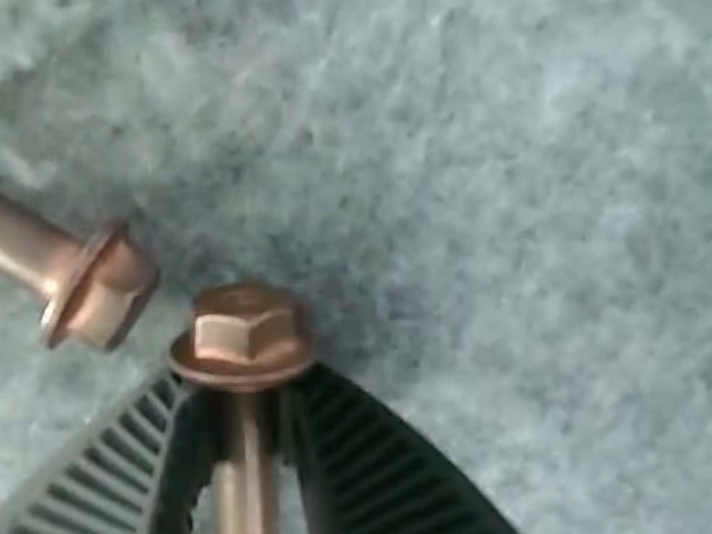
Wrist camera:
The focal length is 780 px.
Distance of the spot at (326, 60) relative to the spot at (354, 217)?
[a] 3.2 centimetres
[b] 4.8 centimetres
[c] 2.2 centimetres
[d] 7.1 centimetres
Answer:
[c] 2.2 centimetres
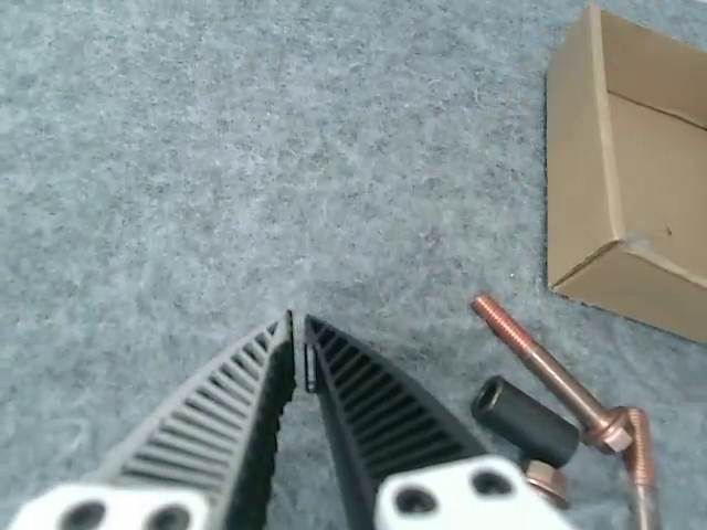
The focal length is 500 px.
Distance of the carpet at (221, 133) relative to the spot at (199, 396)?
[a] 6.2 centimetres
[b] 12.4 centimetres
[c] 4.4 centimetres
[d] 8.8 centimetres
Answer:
[b] 12.4 centimetres
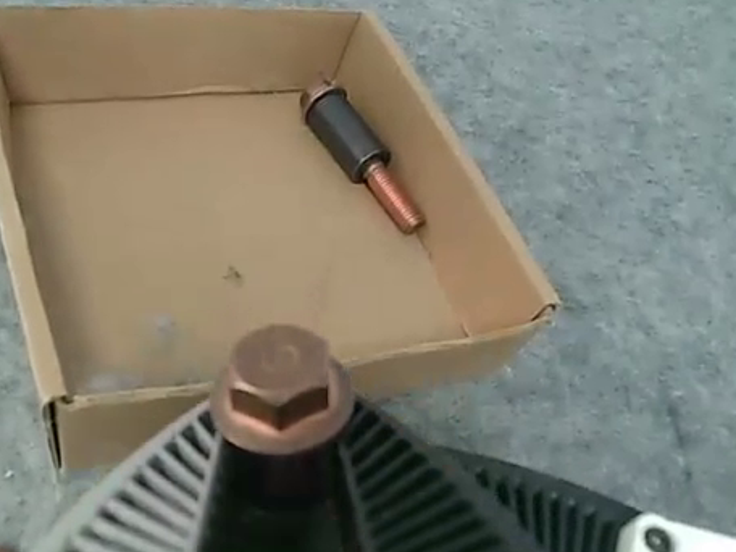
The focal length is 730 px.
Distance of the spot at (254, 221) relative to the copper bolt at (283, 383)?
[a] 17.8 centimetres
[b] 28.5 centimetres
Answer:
[a] 17.8 centimetres
